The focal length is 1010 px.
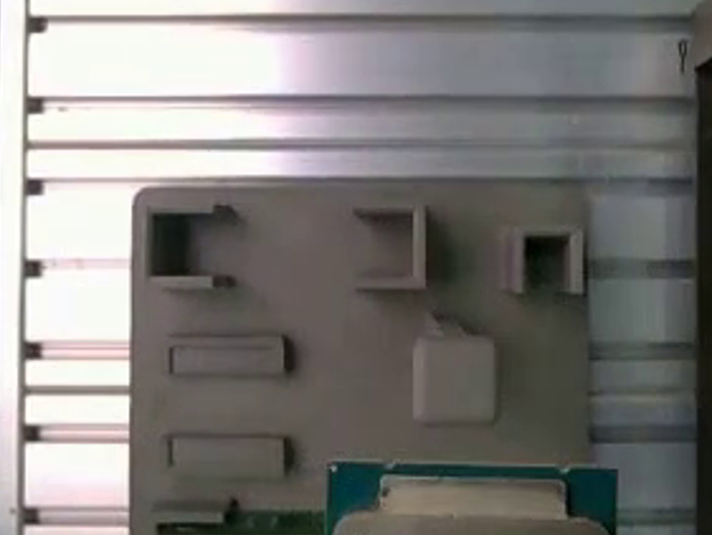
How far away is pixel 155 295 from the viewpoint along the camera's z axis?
489 millimetres

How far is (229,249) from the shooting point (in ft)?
1.596

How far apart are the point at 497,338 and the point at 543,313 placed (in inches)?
0.98

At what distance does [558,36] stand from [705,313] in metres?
0.150

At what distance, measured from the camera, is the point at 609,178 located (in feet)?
1.585

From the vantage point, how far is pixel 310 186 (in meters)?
0.484

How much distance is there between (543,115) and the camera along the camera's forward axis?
485 mm

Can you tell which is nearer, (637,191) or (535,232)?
(535,232)

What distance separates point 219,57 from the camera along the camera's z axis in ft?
1.617

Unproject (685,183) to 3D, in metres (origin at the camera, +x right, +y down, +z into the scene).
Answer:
(0.161, -0.041, 0.481)

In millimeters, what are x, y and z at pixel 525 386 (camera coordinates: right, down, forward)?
(81, 56, 480)

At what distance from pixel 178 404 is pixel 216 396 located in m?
0.019

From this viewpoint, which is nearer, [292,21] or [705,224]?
[705,224]

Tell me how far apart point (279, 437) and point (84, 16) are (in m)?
0.227

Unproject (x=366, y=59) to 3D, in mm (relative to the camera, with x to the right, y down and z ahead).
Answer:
(5, -102, 489)

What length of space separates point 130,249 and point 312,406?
117 mm

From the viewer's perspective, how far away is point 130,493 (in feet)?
1.611

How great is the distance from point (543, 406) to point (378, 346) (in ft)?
0.274

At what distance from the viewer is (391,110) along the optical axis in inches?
19.29

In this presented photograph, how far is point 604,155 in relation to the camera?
0.483 metres
